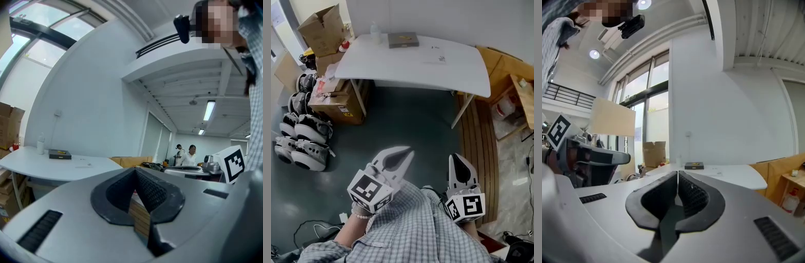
**What's the z-distance of the notebook seen at (694, 165) from the camera?**
0.92 m

**Is the point at (633, 151) further back in the scene than the point at (727, 167)?**
yes

**In this picture, how far from the camera is the point at (616, 181)?**
1.22 m

**Say which is nearer to the lens: the point at (724, 146) or the point at (673, 138).**
the point at (724, 146)

**How far does the point at (656, 146) lie from the point of view of this shot?**
1.30 m

